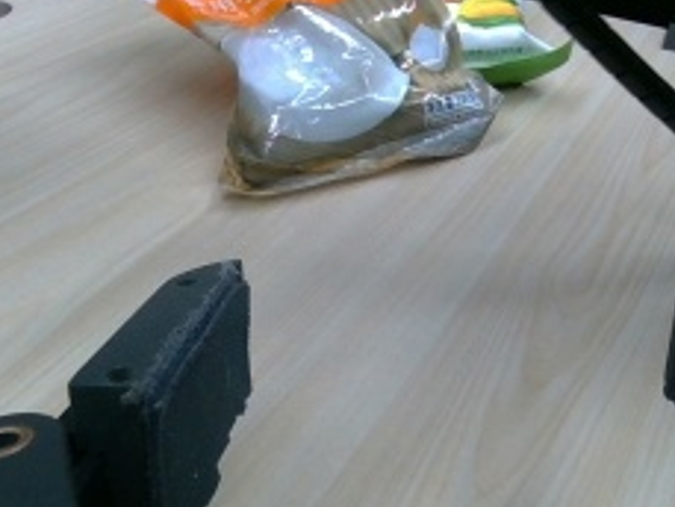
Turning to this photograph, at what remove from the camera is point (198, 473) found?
0.083 metres

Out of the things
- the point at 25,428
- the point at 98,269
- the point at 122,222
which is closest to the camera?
the point at 25,428

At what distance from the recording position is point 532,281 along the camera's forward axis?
0.799ft

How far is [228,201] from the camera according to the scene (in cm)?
28.8

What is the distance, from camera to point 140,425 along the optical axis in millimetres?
70

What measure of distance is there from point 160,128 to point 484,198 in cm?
17.0

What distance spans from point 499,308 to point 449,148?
0.103 meters

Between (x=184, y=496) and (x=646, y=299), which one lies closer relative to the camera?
(x=184, y=496)

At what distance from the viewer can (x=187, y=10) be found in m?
0.323

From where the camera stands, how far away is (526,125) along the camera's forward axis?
0.335 m

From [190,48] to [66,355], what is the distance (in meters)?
0.248

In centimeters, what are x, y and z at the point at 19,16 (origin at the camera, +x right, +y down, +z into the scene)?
(-21.3, -16.0, 45.3)

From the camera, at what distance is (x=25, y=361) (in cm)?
22.2

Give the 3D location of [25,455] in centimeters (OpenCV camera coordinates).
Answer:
(-3.1, 2.0, 6.6)

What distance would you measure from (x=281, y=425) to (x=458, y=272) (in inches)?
3.68

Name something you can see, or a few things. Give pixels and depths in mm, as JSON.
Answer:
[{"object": "orange bag", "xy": [325, 42], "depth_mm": 317}]

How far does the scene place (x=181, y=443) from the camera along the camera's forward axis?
77 mm

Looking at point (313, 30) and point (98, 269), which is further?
point (313, 30)
